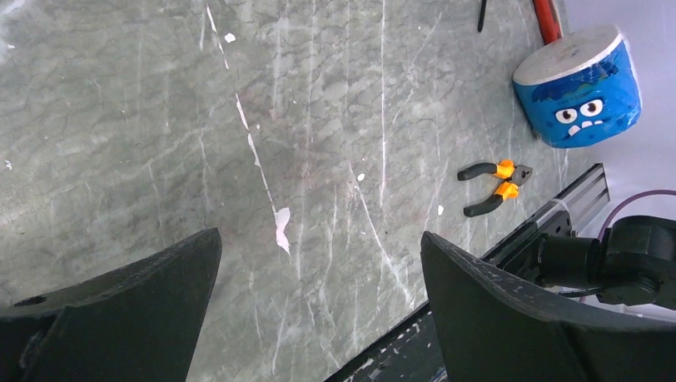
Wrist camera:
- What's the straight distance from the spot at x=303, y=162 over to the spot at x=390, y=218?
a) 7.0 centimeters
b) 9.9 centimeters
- b) 9.9 centimeters
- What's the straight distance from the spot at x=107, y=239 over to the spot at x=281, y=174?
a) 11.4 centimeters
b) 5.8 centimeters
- a) 11.4 centimeters
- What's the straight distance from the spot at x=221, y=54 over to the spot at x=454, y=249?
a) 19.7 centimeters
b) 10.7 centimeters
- a) 19.7 centimeters
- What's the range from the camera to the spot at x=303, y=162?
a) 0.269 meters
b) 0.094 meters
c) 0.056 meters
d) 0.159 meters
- a) 0.269 meters
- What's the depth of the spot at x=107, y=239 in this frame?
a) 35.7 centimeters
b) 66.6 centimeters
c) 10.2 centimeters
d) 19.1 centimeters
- d) 19.1 centimeters
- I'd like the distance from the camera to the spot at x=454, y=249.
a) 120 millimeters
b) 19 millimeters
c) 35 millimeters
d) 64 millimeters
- a) 120 millimeters
